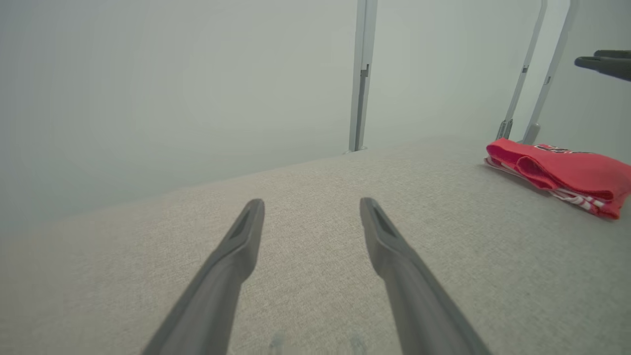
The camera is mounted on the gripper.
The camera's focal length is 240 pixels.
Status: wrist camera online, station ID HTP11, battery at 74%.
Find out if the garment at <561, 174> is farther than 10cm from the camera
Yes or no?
Yes.
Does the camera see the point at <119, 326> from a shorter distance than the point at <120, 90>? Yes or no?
Yes.
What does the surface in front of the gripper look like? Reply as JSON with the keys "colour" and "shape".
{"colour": "pale beige-grey", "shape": "flat"}
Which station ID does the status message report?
Station ID HTP11
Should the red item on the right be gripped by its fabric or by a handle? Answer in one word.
Fabric
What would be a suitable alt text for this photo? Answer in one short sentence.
Two dark gripper fingers point towards a mostly empty surface, with a folded red cloth off to the right.
